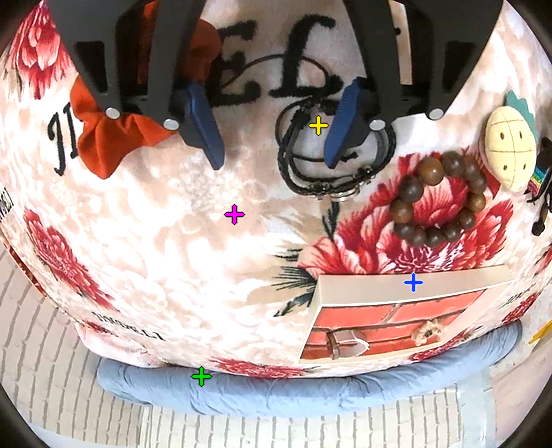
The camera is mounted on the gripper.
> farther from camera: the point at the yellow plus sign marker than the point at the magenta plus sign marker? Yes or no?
no
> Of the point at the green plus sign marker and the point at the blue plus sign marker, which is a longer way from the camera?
I'd go with the point at the green plus sign marker.
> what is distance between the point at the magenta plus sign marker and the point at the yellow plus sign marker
Best guess: 8.6 cm.
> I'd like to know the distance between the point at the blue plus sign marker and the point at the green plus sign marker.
They're about 73.7 cm apart.
